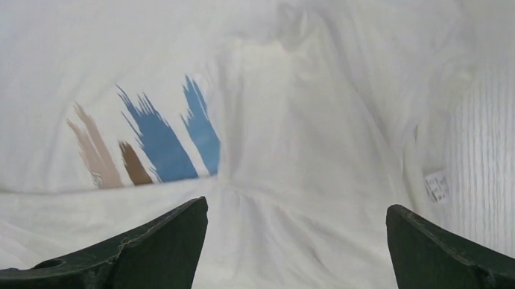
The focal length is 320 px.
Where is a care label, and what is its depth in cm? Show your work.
Position in the image: (437, 184)
Edges: (433, 173), (441, 202)
Size in pixels = sqrt((441 - 433)**2 + (202 - 173)**2) = 30 px
Physical size ~ 2.4 cm
Distance = focal length * physical size / size in pixels = 320 * 2.4 / 30 = 25.6 cm
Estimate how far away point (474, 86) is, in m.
0.23
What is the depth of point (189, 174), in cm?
31.8
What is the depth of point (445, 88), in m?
0.24
